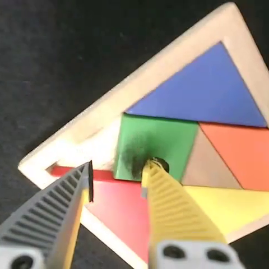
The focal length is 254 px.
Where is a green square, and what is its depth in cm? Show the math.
Location: (158, 140)
Edges: (117, 145), (190, 154)
Apparent span = sqrt((190 - 117)^2 + (154 - 145)^2) = 74 px
Physical span: about 3.6 cm
Depth = focal length * physical span / apparent span = 254 * 3.6 / 74 = 12.4 cm
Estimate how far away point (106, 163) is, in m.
0.13
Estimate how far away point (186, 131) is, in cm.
11.6
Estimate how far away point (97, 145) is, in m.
0.12
